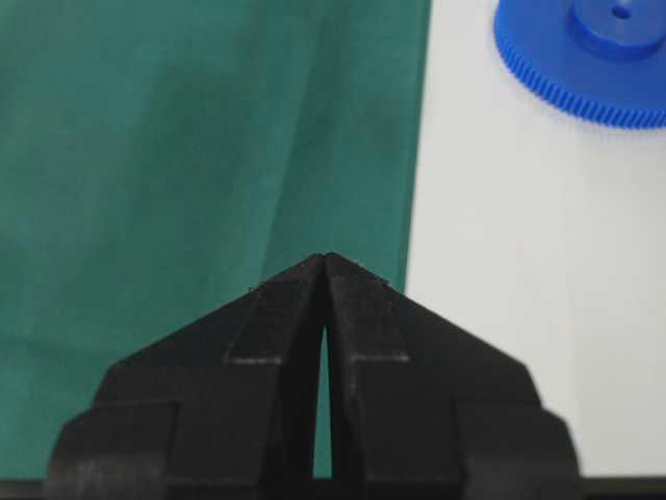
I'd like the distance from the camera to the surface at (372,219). That's 34.5 cm.
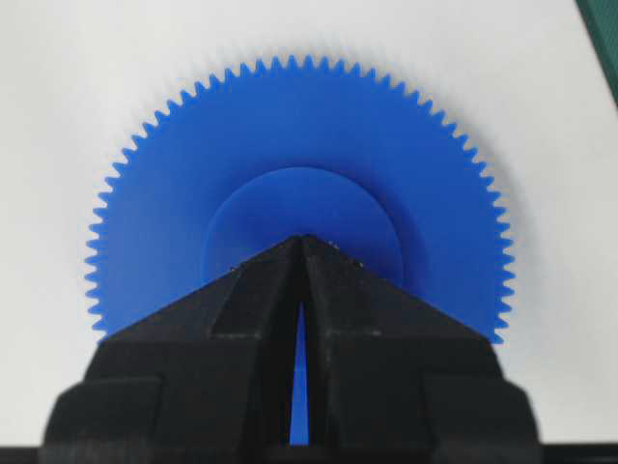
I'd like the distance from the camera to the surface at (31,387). That's 21.0 cm.
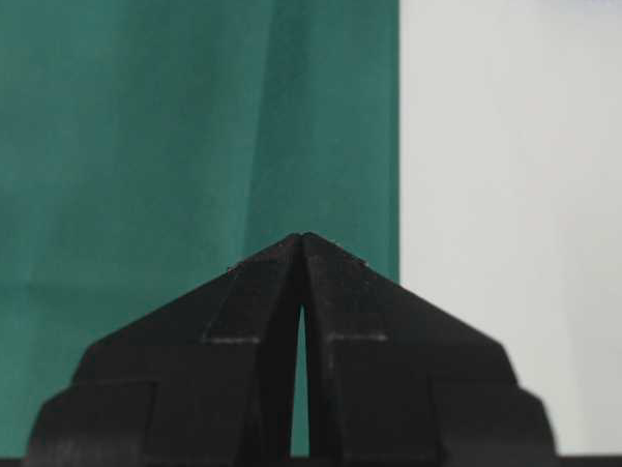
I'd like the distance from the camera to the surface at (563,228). That's 31.0 cm.
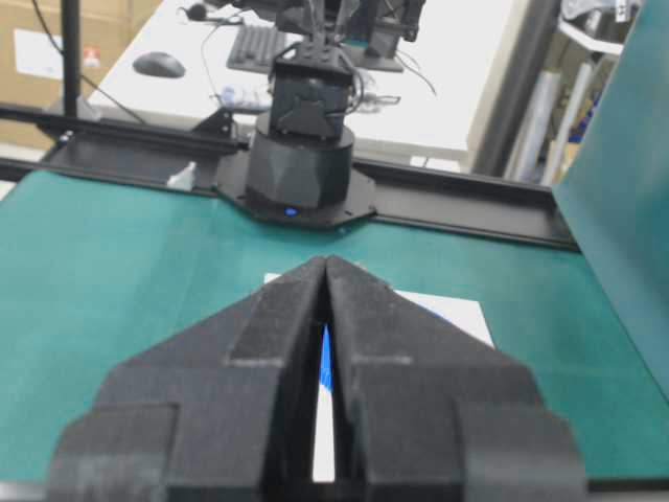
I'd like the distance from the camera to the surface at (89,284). That's 60.1 cm.
